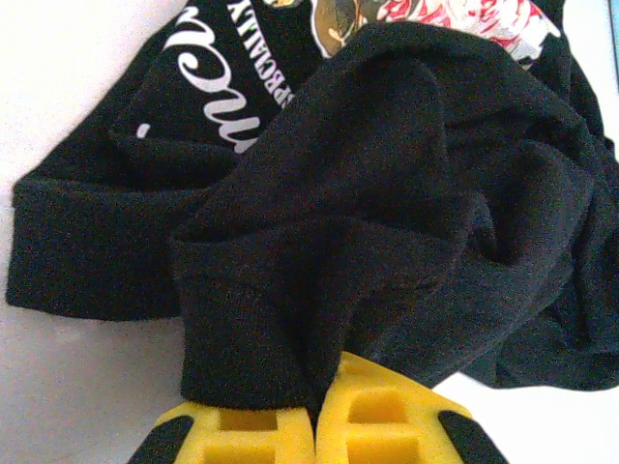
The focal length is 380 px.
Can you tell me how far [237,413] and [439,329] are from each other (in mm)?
70

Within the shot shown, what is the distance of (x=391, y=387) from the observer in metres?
0.072

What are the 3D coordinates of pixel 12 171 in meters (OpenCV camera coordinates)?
(-0.083, -0.017, 0.105)

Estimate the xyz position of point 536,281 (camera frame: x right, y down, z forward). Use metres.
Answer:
(0.074, 0.016, 0.123)

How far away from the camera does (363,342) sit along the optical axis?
88 mm

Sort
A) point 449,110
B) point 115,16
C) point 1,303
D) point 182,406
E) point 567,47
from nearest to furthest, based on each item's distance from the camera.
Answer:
point 182,406
point 1,303
point 115,16
point 449,110
point 567,47

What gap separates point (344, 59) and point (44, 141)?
0.300 feet

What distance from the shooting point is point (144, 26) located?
13.3 cm

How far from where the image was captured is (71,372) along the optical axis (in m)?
0.107

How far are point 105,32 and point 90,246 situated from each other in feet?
0.241

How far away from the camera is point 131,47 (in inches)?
5.07

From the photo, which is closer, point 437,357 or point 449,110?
point 437,357

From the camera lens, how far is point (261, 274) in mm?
77

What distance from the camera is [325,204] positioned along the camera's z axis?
0.336 feet

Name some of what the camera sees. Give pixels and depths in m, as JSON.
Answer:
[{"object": "hem", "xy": [261, 319], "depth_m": 0.073}]

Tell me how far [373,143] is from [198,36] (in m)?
0.068

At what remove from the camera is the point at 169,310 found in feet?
0.378

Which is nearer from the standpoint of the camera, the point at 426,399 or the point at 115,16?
the point at 426,399
